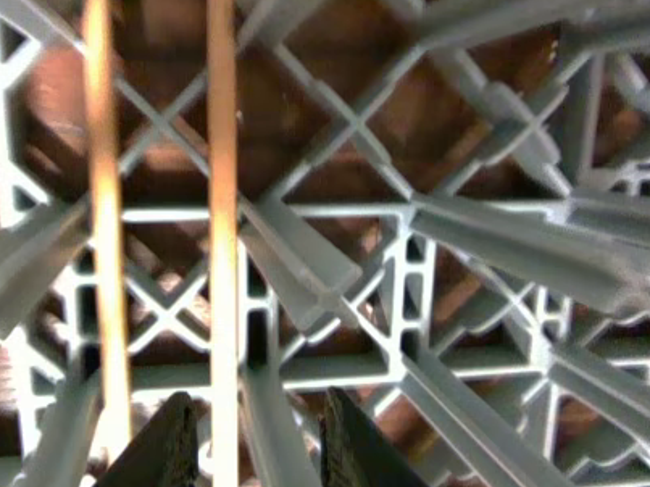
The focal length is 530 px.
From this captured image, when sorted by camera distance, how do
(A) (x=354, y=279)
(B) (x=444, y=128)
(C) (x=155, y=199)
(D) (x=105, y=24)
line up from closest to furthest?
(A) (x=354, y=279), (D) (x=105, y=24), (C) (x=155, y=199), (B) (x=444, y=128)

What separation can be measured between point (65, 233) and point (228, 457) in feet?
0.250

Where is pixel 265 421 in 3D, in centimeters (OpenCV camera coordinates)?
(-1.6, 4.6, 13.5)

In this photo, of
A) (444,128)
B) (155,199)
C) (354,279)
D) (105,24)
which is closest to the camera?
(354,279)

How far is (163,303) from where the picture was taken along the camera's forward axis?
0.465 ft

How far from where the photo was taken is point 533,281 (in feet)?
0.366

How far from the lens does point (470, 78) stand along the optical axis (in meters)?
0.159

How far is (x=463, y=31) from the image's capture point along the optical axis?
0.448 ft

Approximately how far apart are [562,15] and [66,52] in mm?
124

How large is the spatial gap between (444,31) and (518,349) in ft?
0.355

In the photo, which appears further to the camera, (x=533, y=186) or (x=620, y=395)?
(x=533, y=186)

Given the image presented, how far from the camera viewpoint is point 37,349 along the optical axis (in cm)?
14.3

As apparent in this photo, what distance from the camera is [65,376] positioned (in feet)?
0.470

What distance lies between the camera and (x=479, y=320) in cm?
17.2

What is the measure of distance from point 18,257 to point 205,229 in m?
0.080

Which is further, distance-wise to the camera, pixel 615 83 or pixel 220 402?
pixel 615 83

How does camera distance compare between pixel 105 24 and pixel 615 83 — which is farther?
pixel 615 83

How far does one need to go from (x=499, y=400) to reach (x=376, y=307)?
2.28 inches

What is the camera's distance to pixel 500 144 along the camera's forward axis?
159mm

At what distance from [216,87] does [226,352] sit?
0.069 m

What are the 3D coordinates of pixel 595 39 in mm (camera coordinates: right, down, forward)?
(78, -60, 166)

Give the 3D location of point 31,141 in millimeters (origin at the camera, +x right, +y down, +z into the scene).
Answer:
(-86, -30, 143)

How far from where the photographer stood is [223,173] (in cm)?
13.3
